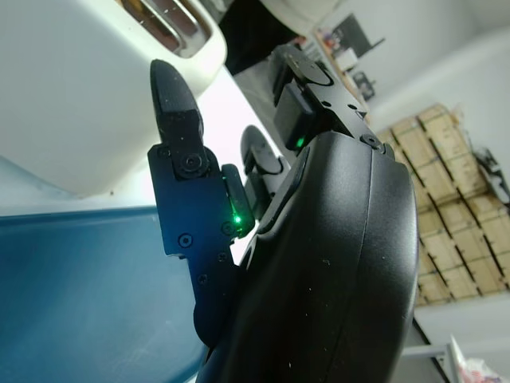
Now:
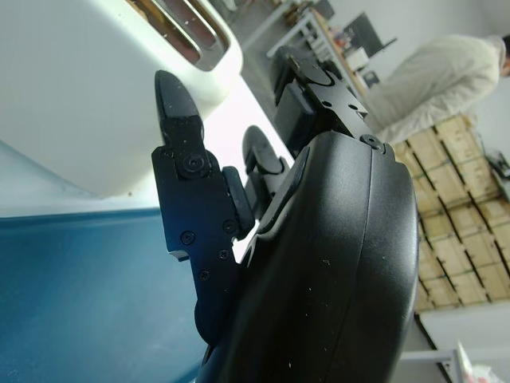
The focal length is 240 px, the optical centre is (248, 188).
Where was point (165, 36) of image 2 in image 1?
[142, 23]
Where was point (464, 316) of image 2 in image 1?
[457, 310]
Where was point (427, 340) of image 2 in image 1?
[421, 335]
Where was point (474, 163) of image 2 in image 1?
[462, 160]
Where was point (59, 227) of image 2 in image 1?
[34, 228]
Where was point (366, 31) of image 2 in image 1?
[355, 32]
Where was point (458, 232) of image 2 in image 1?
[448, 228]
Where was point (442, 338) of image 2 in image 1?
[436, 333]
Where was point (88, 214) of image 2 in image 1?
[66, 214]
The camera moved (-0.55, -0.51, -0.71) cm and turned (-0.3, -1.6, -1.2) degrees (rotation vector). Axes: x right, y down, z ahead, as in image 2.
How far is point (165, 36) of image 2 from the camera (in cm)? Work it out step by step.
Match in image 1: (142, 23)
Lens distortion: small
Without the rotation = (142, 23) rotated by (0.3, 1.6, 1.2) degrees = (153, 21)
Shift in y = 21 - 36 = -15 px
Pixels from centre = 21 - 188 = -167 px
Depth = (focal length * move down - pixels from centre * move ahead) / shift = (240 * (-0.51) - (-167) * (-0.71)) / (-15) = (-122.4 - 118.57) / (-15) = -240.97 / (-15) = 16.1 cm
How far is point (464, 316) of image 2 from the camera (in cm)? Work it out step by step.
Match in image 1: (457, 310)
Lens distortion: too large to triangulate
Estimated depth: about 271.7 cm
